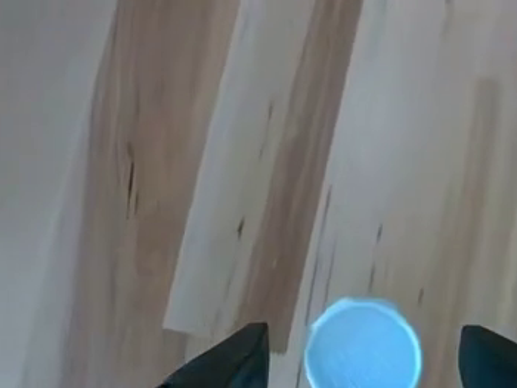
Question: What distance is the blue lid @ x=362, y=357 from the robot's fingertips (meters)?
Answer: 0.003 meters, roughly.

